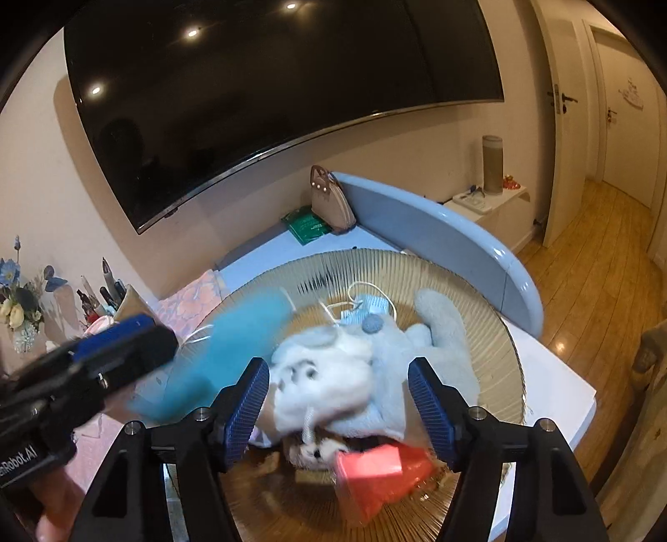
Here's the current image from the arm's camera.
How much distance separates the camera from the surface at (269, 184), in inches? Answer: 18.5 inches
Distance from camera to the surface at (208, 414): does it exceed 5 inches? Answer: Nope
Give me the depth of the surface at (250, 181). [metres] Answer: 0.448 metres
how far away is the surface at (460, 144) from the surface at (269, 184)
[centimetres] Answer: 60.6 centimetres
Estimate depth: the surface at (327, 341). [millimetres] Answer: 157 millimetres
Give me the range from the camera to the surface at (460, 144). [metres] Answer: 0.640 metres
